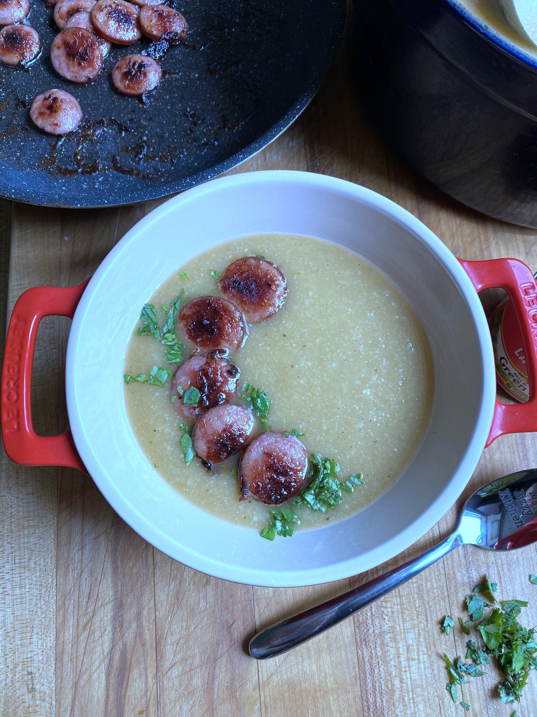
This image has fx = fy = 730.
Not the pixel distance, the real one: how far is the white ceramic bowl at column 305, row 218 from the seared sausage round at column 273, row 468? Measure in cm. Return JSON. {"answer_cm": 11.1}
With the point at column 483, row 1 as zero, what's the depth of the point at column 269, row 390? Measure in cm. Return JSON. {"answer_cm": 4.4}
Tell me if the white ceramic bowl at column 305, row 218 is nearer to the camera than 42 centimetres. Return JSON. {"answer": true}
Say the depth of the point at column 20, row 239. Measure in cm. Return JSON. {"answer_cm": 33.6}
Tell me the distance from the viewpoint to the point at column 262, row 481. Measure in cm. Return JSON. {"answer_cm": 30.3}
What is the depth value of the seared sausage round at column 273, row 468? Measure in cm. Return JSON. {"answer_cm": 30.1}
